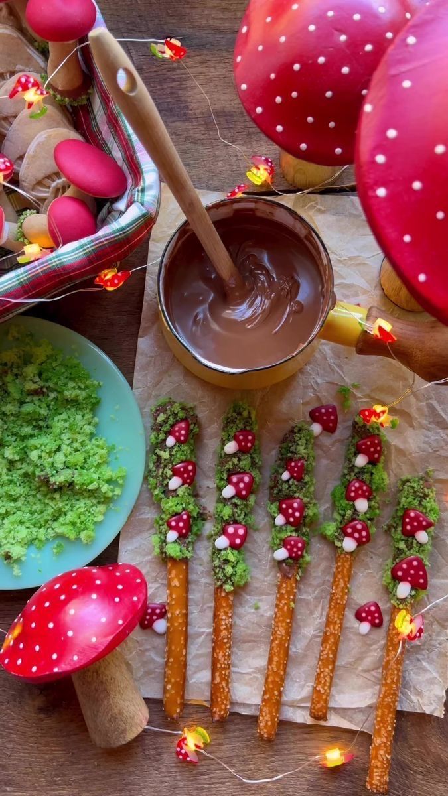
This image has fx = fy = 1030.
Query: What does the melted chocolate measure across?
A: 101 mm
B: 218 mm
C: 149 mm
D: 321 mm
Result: A: 101 mm
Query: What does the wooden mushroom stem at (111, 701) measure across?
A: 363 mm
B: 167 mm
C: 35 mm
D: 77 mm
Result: C: 35 mm
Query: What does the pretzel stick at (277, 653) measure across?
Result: 11 mm
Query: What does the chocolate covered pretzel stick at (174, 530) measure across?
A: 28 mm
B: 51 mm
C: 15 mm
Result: A: 28 mm
